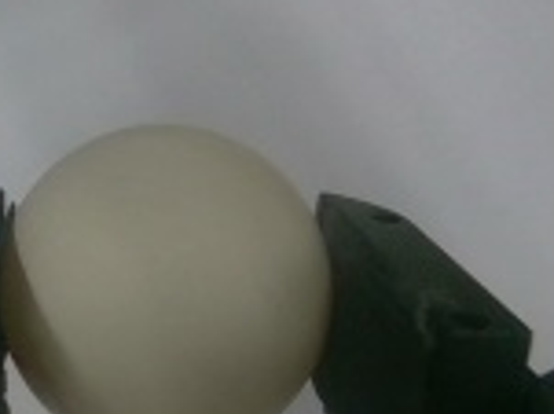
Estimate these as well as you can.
is the cream ball at [159, 287] further away than 6 centimetres from cam
Reply YES or NO.

YES.

Give the depth of the spot at pixel [302, 104] relative to the camera.

About 28.8 centimetres from the camera.

From where this photo was taken, how far away is the spot at pixel [38, 247]?

The depth is 8.8 centimetres.

how far between the spot at pixel [67, 324] and the cream ball at [159, 287]

About 1.1 centimetres, straight-line.

